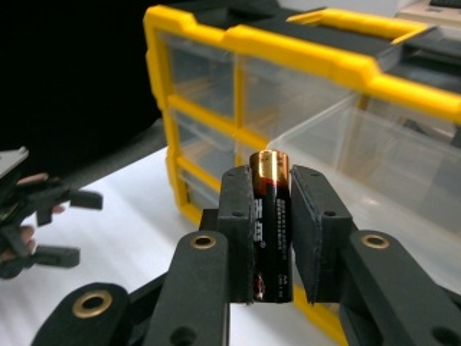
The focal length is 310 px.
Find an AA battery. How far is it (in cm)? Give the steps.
Location: (268, 163)
Edges: (269, 150), (273, 301)
Size in the image = √((273 - 269)² + (301 - 150)²) = 151 px
Physical size ≈ 5.3 cm
Depth = focal length × physical size / size in the image = 310 × 5.3 / 151 = 10.9 cm
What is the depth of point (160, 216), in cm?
52.4
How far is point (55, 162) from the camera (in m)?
1.266
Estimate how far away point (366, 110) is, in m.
0.218
